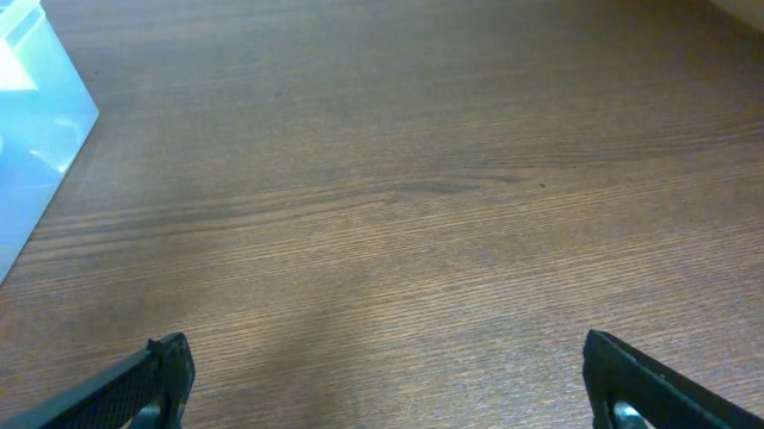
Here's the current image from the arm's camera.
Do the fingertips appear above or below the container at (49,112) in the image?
Below.

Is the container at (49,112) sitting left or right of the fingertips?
Left.

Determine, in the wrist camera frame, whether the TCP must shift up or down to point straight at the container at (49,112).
Up.

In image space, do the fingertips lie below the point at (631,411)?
No.

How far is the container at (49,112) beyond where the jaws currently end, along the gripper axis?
About 7.7in.

